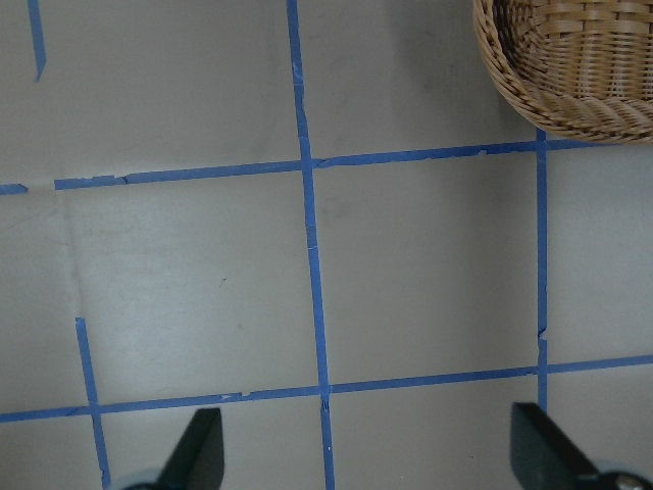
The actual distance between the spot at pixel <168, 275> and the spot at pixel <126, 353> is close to 10 centimeters.
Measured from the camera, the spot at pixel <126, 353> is 50 centimeters away.
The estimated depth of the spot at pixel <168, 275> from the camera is 49 centimeters.
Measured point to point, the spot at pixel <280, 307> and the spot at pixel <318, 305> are 4 centimeters apart.
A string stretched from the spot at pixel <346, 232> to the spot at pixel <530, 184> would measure 19 centimeters.
